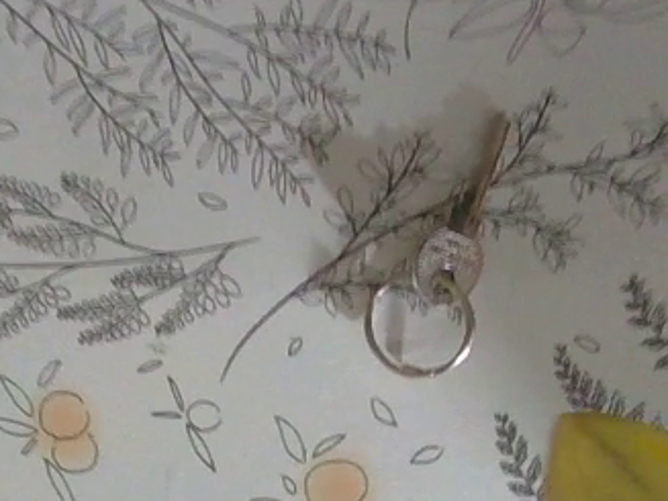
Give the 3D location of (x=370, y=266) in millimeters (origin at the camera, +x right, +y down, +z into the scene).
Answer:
(7, 3, 164)

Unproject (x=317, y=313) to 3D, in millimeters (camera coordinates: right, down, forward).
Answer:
(-4, 13, 165)

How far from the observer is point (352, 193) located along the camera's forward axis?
6.39 inches

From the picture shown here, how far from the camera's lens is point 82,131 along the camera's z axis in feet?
0.521

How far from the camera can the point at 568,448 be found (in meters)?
0.094

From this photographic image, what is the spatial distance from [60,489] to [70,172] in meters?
0.066

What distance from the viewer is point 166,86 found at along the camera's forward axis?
158mm

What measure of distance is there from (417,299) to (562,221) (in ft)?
0.107

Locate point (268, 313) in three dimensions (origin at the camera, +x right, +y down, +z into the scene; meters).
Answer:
(-0.014, 0.013, 0.164)

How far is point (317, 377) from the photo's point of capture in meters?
0.166

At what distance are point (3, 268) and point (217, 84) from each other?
2.33 inches

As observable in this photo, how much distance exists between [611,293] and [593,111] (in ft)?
0.119

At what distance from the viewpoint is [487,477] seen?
0.170m

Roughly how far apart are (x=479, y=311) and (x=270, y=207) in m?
0.047

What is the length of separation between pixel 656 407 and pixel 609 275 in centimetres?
2.8

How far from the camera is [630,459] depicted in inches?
3.27

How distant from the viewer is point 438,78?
0.526 feet

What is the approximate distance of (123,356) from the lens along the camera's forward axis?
6.47 inches
